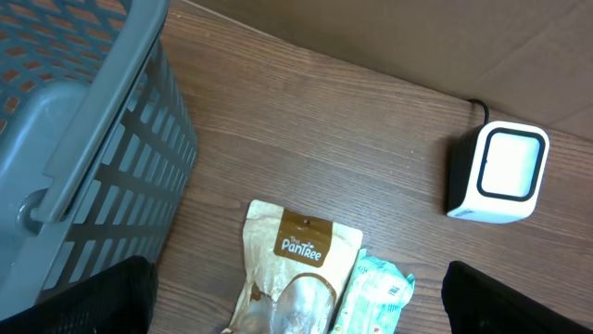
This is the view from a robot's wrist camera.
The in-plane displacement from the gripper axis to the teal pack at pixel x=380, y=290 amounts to 10.3 centimetres to the right and 22.9 centimetres down.
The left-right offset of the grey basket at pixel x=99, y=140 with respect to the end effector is 9.8 centimetres to the left.
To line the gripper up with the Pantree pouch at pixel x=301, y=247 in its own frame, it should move 0.5 centimetres to the right and 17.7 centimetres down.
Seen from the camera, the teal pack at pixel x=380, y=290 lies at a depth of 37.3 centimetres.
